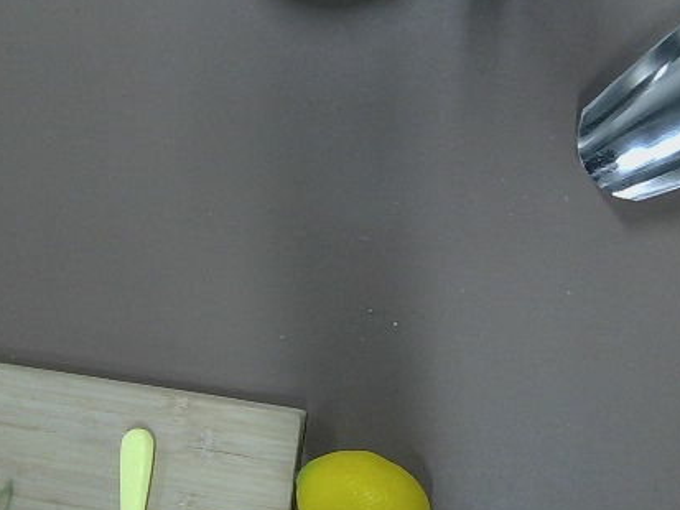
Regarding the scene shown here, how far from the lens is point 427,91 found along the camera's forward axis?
0.523 metres

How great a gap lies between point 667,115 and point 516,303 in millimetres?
155

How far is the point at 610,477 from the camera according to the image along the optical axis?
49.0cm

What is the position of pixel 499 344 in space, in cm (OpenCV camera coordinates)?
(10.7, 6.0, 50.7)

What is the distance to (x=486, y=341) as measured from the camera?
0.508 metres

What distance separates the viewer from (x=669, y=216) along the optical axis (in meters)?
0.490

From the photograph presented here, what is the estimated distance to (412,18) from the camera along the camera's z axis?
52.8cm

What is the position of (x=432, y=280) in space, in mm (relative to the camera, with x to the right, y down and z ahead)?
(63, 17, 517)

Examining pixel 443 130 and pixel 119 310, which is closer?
pixel 443 130

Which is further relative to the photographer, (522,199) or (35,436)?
(35,436)

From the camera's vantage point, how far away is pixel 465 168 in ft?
1.693

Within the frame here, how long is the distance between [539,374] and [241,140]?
0.263m

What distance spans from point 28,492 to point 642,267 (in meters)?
0.447

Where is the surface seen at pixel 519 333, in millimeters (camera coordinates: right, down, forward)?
(120, 52, 505)

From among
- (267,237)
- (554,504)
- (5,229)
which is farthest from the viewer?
(5,229)

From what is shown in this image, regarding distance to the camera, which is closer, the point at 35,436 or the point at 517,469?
the point at 517,469

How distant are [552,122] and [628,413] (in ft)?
0.655

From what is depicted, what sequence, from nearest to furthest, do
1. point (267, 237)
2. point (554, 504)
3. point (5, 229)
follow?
point (554, 504) < point (267, 237) < point (5, 229)

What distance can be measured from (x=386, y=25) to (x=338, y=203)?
0.425ft

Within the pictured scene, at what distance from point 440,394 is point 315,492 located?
0.344ft

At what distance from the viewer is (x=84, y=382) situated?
543mm

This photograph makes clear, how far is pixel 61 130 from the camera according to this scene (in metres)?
0.571

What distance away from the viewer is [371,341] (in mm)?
523
